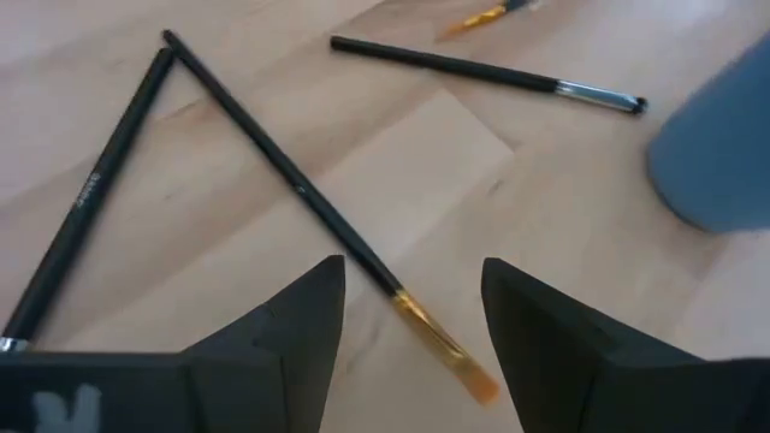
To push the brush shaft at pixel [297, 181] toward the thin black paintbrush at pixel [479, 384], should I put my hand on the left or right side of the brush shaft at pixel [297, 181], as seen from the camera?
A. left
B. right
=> A. left
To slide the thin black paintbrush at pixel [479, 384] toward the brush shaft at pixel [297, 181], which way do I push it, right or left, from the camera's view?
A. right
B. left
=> B. left
